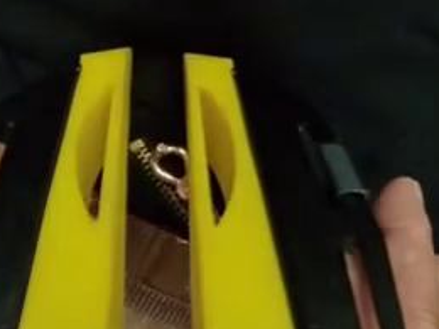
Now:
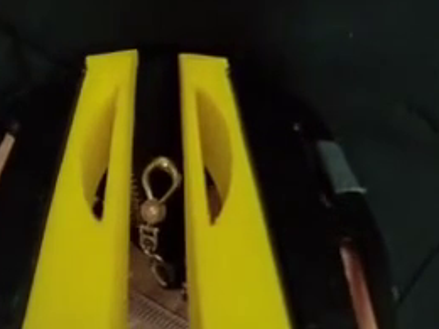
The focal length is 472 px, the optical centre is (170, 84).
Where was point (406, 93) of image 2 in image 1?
[399, 10]
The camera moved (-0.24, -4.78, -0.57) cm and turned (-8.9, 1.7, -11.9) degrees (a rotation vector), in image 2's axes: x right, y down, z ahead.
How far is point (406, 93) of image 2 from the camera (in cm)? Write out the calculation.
Match in image 1: (399, 10)
Lens distortion: too large to triangulate
Estimated depth ≈ 20.7 cm
